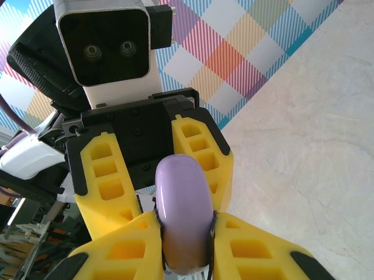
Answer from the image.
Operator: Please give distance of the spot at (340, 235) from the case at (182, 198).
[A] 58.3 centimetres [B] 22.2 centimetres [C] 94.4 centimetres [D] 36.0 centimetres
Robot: D
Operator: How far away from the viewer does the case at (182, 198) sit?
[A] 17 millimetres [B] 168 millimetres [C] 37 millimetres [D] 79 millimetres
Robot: D
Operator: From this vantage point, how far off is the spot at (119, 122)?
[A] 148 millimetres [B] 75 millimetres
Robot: A
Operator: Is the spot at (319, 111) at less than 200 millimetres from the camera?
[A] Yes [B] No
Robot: B
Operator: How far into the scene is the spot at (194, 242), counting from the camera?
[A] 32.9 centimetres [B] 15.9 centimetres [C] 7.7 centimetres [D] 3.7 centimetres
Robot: C
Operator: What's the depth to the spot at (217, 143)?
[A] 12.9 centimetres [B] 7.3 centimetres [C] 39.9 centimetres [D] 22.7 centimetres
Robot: A
